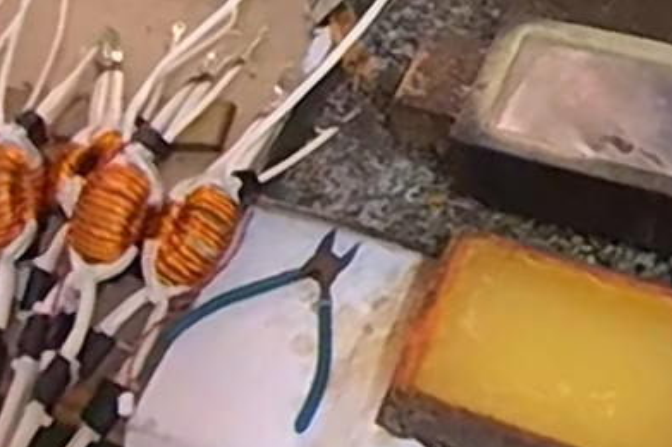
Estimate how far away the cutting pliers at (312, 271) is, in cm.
73.5
